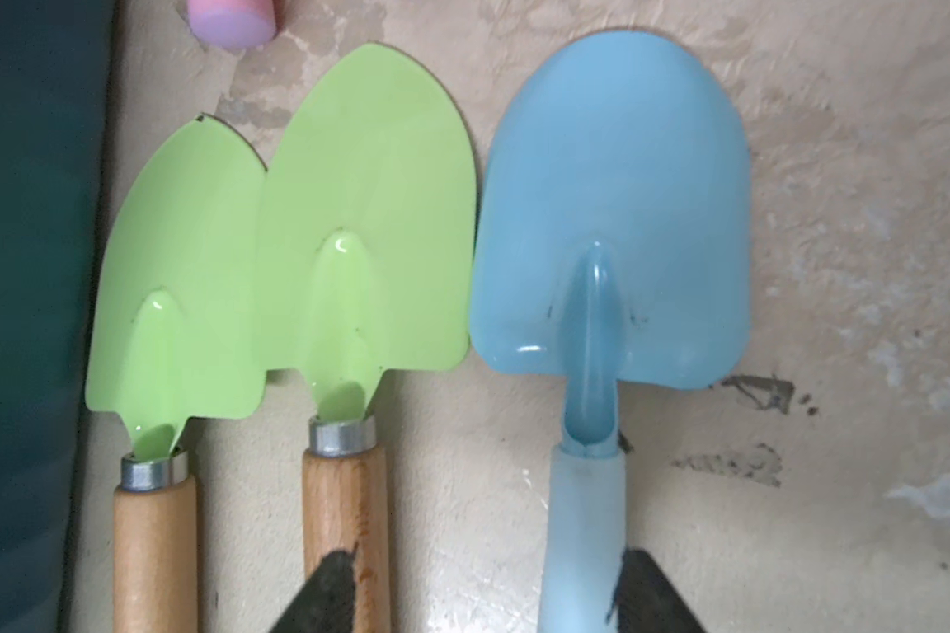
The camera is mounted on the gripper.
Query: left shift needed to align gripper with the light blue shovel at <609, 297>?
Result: no
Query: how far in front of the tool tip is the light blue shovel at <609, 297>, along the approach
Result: 5.2 centimetres
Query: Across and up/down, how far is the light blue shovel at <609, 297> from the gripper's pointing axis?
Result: right 2.7 centimetres and up 2.6 centimetres
